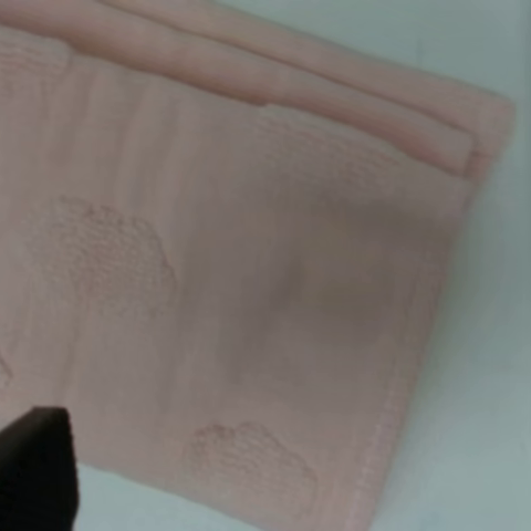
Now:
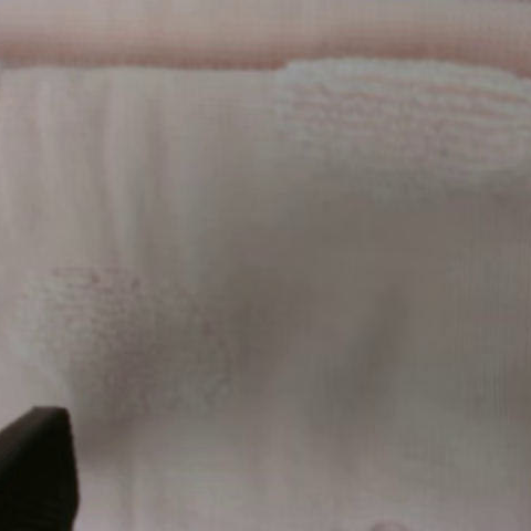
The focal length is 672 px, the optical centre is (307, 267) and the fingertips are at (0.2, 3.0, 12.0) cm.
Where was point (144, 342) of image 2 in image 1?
[115, 264]
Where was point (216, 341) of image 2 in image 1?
[169, 272]
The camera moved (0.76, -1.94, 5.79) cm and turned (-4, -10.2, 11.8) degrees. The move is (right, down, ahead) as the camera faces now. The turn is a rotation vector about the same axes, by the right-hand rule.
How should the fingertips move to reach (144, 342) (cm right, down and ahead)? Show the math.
Match in image 1: (115, 264)
Lens distortion: small
Corrected for the turn = (115, 264) rotated by (4, 10.2, -11.8) degrees = (237, 244)
Disparity in y = 244 - 342 = -98 px
Pixels from centre = 244 - 267 = -23 px
Depth = (focal length * move down - pixels from centre * move ahead) / disparity = (672 * (-1.94) - (-23) * 5.79) / (-98) = (-1303.68 - (-133.17)) / (-98) = -1170.51 / (-98) = 11.9 cm
Right of the camera = (x - centre x) * depth / focal length = (144 - 307) * 11.9 / 672 = -2.9 cm
Down from the camera = (y - centre y) * depth / focal length = (342 - 267) * 11.9 / 672 = 1.3 cm
Offset = (right, down, depth) - fingertips = (-2.9, 1.3, 11.9) - (0.2, 3.0, 12.0) = (-3.1, -1.7, -0.1) cm
If I closed now, would that point be between the fingertips? maybe
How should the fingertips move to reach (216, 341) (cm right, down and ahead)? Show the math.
Match in image 1: (169, 272)
Lens distortion: small
Corrected for the turn = (169, 272) rotated by (4, 10.2, -11.8) degrees = (289, 241)
Disparity in y = 241 - 341 = -100 px
Pixels from centre = 241 - 267 = -26 px
Depth = (focal length * move down - pixels from centre * move ahead) / disparity = (672 * (-1.94) - (-26) * 5.79) / (-100) = (-1303.68 - (-150.54)) / (-100) = -1153.14 / (-100) = 11.5 cm
Right of the camera = (x - centre x) * depth / focal length = (216 - 307) * 11.5 / 672 = -1.6 cm
Down from the camera = (y - centre y) * depth / focal length = (341 - 267) * 11.5 / 672 = 1.3 cm
Offset = (right, down, depth) - fingertips = (-1.6, 1.3, 11.5) - (0.2, 3.0, 12.0) = (-1.8, -1.7, -0.5) cm
If I closed now, would that point be between the fingertips? maybe
